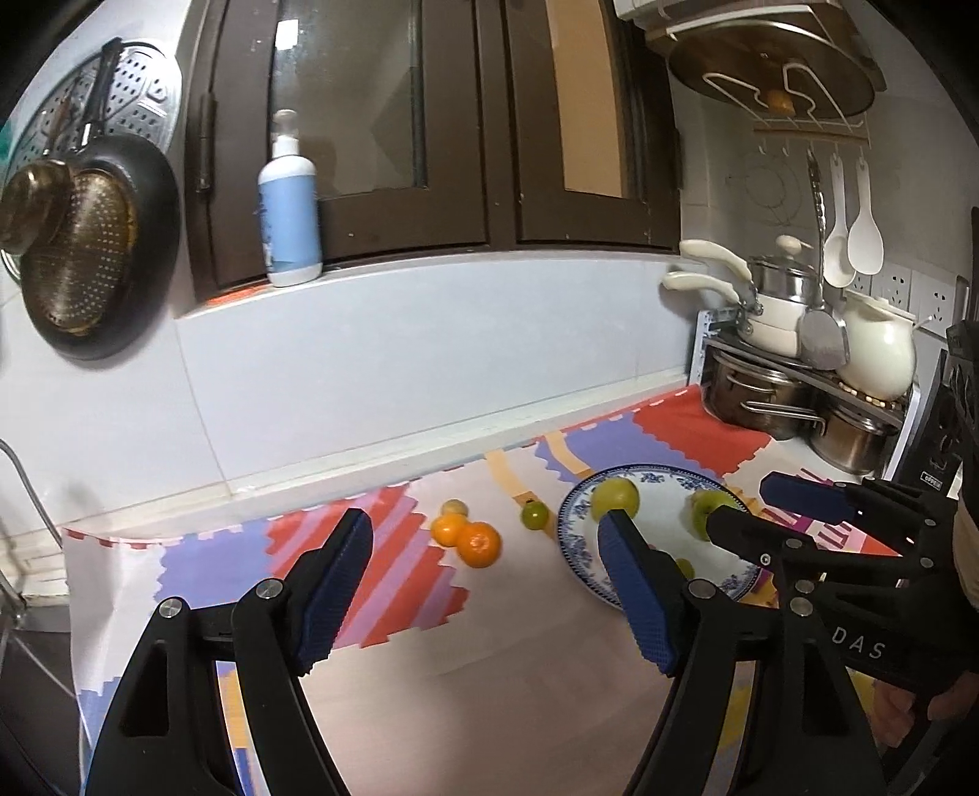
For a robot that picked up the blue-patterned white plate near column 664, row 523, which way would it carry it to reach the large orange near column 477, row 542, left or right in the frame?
left

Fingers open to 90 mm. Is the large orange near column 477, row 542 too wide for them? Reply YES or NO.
NO

